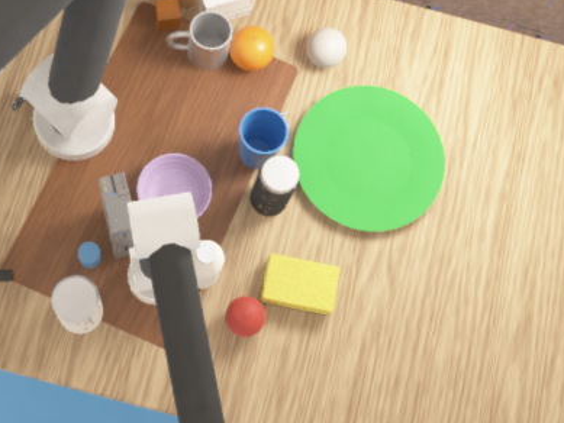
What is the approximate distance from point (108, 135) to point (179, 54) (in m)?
0.194

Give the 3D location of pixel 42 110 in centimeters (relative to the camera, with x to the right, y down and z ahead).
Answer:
(-34.9, -14.7, 137.9)

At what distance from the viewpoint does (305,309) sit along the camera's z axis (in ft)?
4.814

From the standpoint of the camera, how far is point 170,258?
1027 millimetres

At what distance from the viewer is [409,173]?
156.4 centimetres

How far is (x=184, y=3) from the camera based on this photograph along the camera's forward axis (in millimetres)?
1573

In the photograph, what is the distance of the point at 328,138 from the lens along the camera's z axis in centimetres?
156.1

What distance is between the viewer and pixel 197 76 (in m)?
1.562

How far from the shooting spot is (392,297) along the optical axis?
151.1 cm

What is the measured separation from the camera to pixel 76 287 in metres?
1.326

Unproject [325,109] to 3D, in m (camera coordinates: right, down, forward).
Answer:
(0.071, -0.167, 1.562)

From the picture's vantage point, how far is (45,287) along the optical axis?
1.441 metres

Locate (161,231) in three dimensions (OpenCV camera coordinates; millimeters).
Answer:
(-128, 21, 1020)
